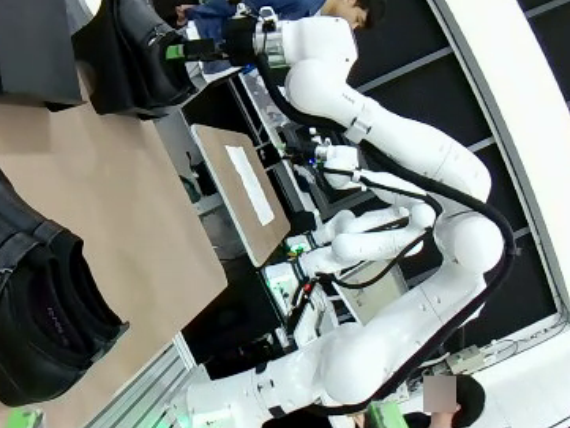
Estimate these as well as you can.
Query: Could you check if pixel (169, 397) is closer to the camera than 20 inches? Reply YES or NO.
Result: NO
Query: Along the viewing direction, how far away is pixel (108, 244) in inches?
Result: 32.0 inches
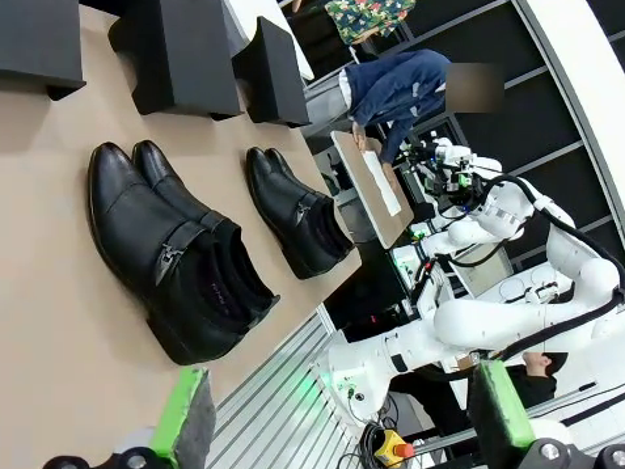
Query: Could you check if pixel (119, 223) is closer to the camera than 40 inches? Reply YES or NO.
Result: YES
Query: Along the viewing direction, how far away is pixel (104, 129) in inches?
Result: 22.1 inches
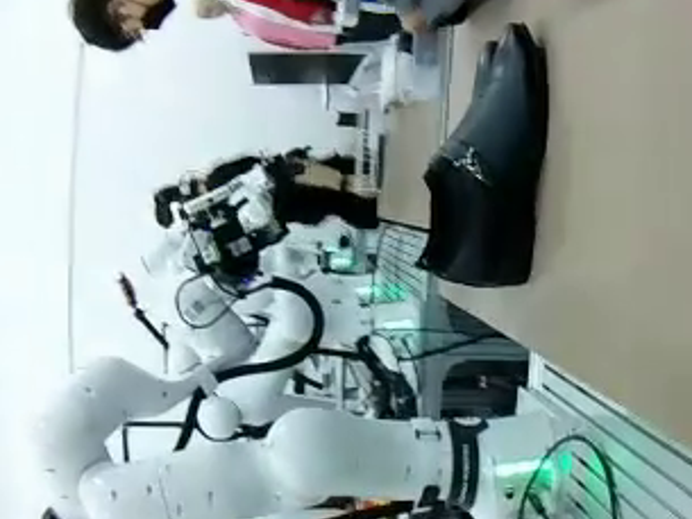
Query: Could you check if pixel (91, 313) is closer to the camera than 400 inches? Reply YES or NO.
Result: YES
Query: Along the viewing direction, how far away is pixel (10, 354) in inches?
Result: 190.1 inches
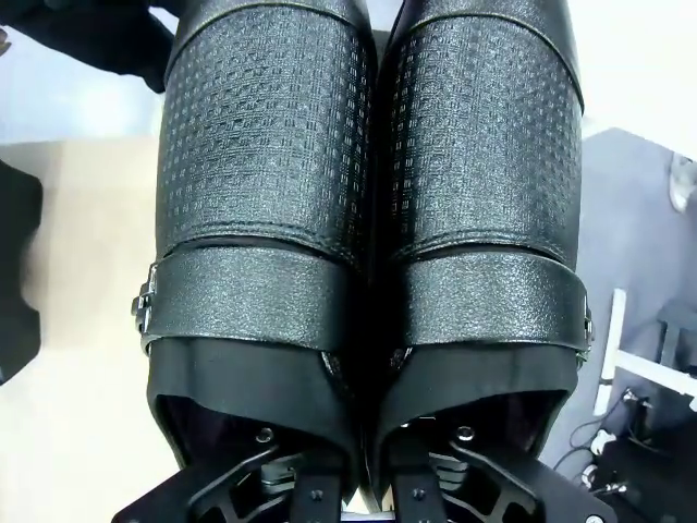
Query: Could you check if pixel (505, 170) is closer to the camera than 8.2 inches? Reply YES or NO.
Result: YES
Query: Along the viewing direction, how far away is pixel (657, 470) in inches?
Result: 36.8 inches
